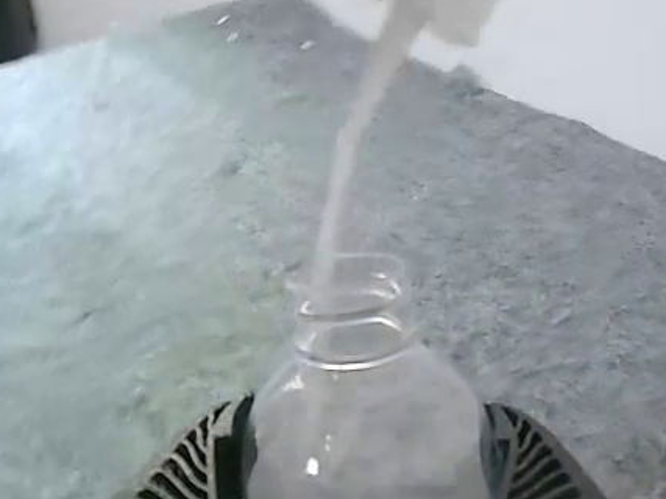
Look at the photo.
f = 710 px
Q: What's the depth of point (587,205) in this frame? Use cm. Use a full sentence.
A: In this image, the depth of point (587,205) is roughly 41.1 cm.
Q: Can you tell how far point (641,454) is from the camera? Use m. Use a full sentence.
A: The depth of point (641,454) is 0.281 m.
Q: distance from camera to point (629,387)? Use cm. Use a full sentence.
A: From where the picture was taken, point (629,387) is about 30.7 cm away.
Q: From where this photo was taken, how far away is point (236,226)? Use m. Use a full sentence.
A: Seen from the camera, point (236,226) lies at a depth of 0.405 m.
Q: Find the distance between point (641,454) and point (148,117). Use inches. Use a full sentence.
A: Point (641,454) and point (148,117) sit about 14.8 in from each other.
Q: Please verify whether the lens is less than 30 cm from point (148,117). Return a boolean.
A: false
